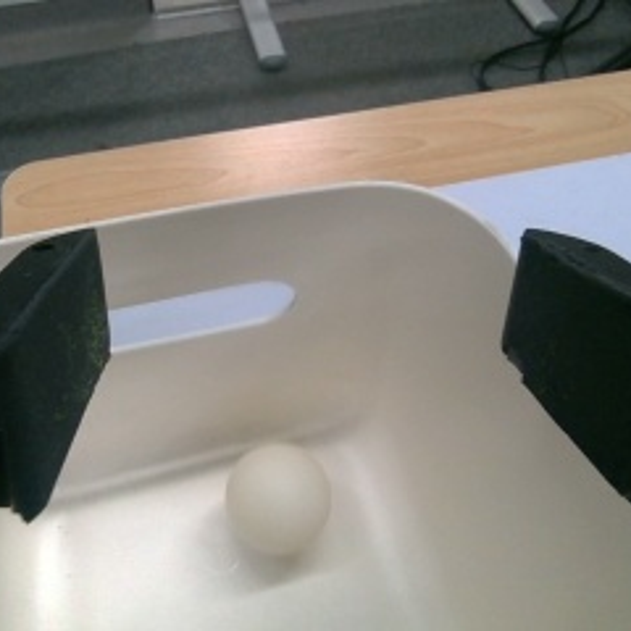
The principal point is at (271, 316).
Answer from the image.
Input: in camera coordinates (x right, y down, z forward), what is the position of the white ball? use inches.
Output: (0.1, 2.9, 9.2)
